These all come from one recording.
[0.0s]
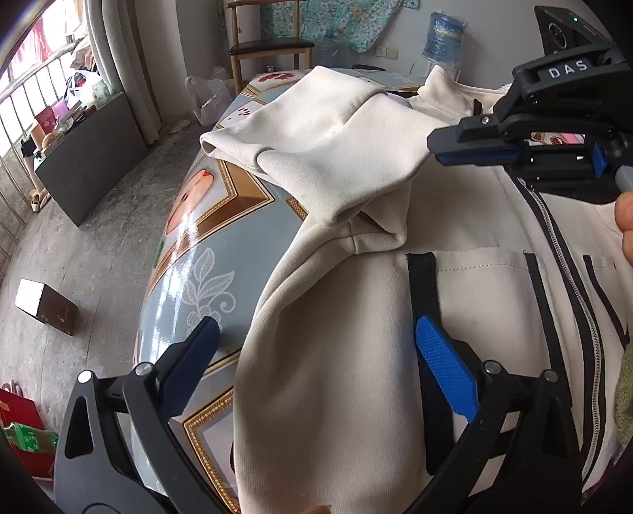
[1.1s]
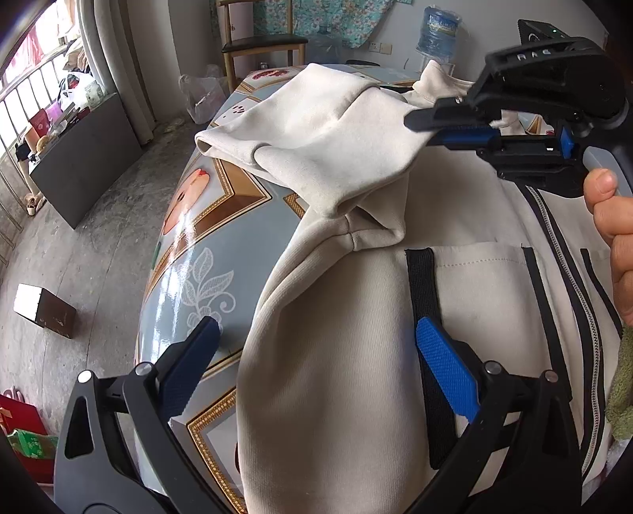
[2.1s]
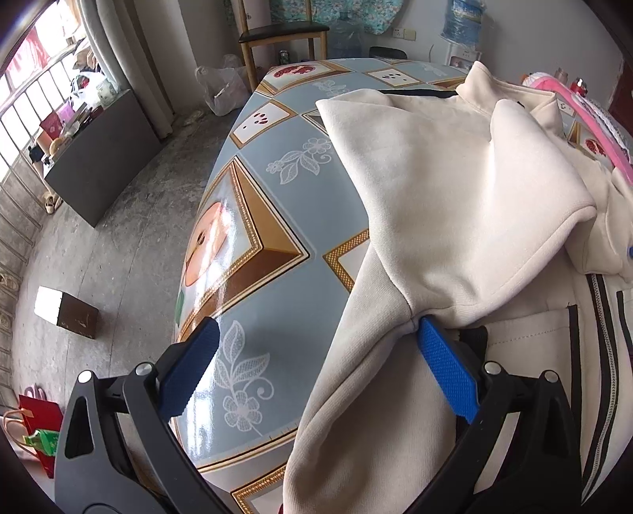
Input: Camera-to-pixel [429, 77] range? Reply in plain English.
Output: The z-distance from the camera to pixel [429, 77] is 276 mm.
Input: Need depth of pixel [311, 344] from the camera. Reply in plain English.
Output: The depth of pixel [311, 344] is 116 mm.
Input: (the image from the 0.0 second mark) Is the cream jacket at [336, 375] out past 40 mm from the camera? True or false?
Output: True
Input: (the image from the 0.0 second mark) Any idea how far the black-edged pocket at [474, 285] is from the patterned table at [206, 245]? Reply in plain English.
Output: Taking depth into account, the black-edged pocket at [474, 285] and the patterned table at [206, 245] are 166 mm apart.
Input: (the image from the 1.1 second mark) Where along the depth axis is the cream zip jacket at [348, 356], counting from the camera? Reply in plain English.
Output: In camera coordinates, the cream zip jacket at [348, 356] has a depth of 103 mm.
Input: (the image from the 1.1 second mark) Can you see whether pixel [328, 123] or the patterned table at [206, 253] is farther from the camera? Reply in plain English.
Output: Of pixel [328, 123] and the patterned table at [206, 253], the one sitting further away is pixel [328, 123].
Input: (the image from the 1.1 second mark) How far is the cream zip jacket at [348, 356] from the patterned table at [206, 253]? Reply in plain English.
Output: Measured in 3D, the distance from the cream zip jacket at [348, 356] to the patterned table at [206, 253] is 102 mm.
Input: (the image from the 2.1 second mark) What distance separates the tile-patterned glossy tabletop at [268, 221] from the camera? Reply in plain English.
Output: The camera is separated from the tile-patterned glossy tabletop at [268, 221] by 154 mm.
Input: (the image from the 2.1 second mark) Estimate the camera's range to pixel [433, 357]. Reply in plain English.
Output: Seen from the camera, pixel [433, 357] lies at a depth of 89 mm.
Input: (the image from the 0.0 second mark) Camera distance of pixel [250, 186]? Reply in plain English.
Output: The distance from the camera to pixel [250, 186] is 171 mm.
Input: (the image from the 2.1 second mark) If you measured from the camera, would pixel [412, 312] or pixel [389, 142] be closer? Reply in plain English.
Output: Of pixel [389, 142] and pixel [412, 312], the one nearer the lens is pixel [412, 312].
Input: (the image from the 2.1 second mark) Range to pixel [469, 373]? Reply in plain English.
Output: The depth of pixel [469, 373] is 63 mm.
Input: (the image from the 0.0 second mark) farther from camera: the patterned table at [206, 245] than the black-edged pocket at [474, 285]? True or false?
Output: True
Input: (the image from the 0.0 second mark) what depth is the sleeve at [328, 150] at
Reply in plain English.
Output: The sleeve at [328, 150] sits 145 mm from the camera.
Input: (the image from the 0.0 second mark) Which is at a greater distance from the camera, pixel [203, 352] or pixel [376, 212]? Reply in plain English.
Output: Of pixel [203, 352] and pixel [376, 212], the one sitting further away is pixel [376, 212].
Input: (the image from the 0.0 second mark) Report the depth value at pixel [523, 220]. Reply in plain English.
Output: The distance between the lens and pixel [523, 220] is 155 mm.
